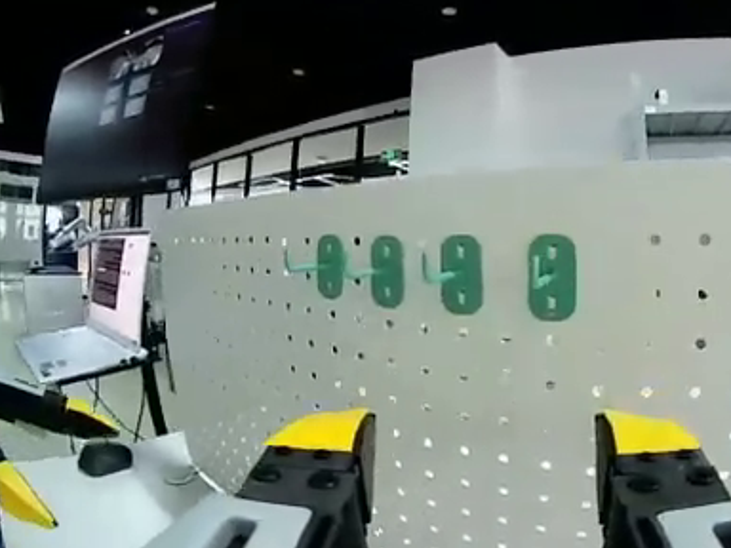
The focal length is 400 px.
Pick the nearer of the plate at 703,389 and pixel 448,185. -> That would be the plate at 703,389.
Along the viewing direction, how far away is pixel 514,109? A rough figure will do. -> Pixel 514,109 sits about 2.53 metres away.
what depth is pixel 427,488 at
A rough figure will do. -> Depth: 0.25 metres.
